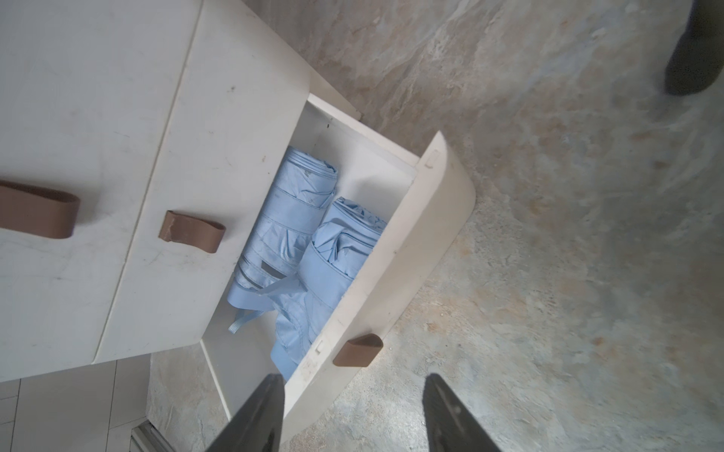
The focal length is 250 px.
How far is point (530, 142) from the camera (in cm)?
16.9
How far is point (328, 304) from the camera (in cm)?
19.3
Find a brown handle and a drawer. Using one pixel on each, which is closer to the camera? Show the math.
Brown handle: pixel (187, 229), depth ≈ 17.8 cm
Drawer: pixel (418, 192), depth ≈ 13.2 cm
Compare the depths: 13.2 < 17.8
Closer: drawer
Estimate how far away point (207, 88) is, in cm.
14.6
